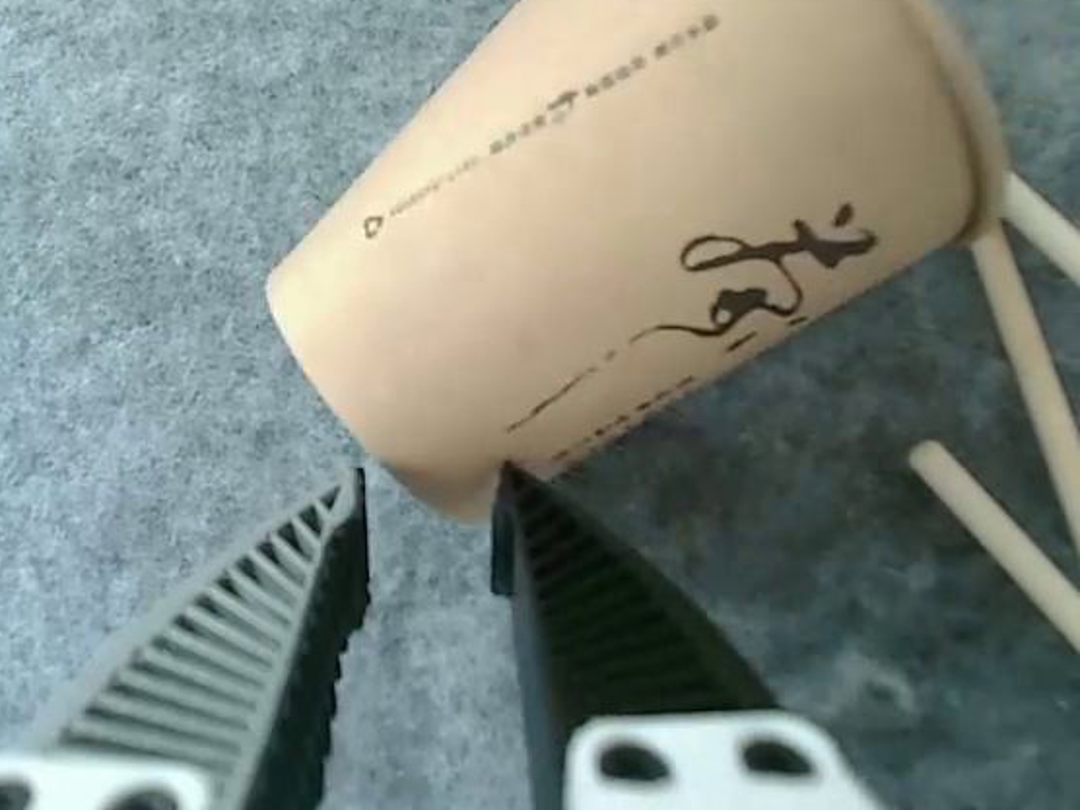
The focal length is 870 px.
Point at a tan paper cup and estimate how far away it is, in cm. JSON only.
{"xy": [727, 119], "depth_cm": 10.6}
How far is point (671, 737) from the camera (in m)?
0.073
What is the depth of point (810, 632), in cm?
14.2
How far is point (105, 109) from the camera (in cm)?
20.5
